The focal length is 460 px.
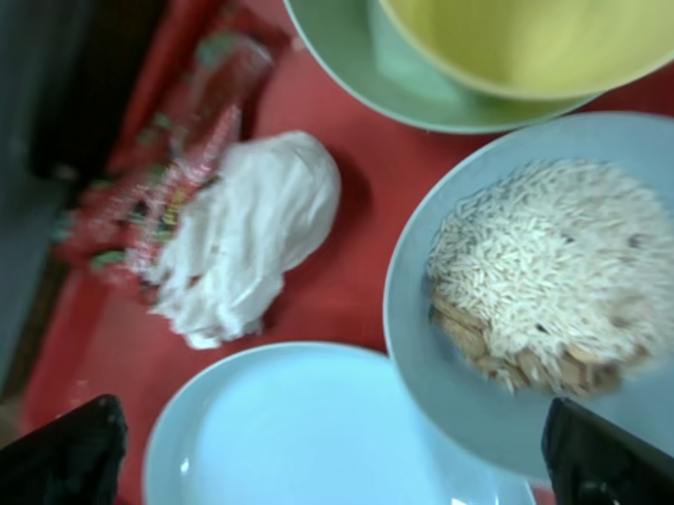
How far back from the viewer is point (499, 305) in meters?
0.177

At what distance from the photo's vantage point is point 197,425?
0.230 metres

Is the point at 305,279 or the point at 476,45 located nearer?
the point at 476,45

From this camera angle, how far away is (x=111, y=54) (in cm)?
19.7

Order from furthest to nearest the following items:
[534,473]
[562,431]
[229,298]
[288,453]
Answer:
1. [288,453]
2. [229,298]
3. [534,473]
4. [562,431]

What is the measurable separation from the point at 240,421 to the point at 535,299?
0.487ft

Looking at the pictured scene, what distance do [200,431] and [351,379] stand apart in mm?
87

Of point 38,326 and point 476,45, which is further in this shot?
point 38,326

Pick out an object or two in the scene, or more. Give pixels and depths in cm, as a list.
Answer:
- small yellow cup (549, 44): 15.9 cm
- pale green bowl (353, 76): 14.6 cm
- crumpled red-and-white snack wrapper (157, 184): 19.5 cm

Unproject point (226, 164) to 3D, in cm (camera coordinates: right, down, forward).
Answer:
(-4.5, -3.6, 18.4)

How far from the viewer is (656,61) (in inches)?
4.10

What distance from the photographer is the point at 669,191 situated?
0.489ft

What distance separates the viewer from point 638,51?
4.63 inches

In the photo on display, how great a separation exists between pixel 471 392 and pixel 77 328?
0.636ft

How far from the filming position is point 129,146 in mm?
191

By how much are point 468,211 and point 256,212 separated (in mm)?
81

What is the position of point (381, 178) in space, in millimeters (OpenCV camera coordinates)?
(18, -31, 189)

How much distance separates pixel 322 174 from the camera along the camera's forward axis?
17.2 cm
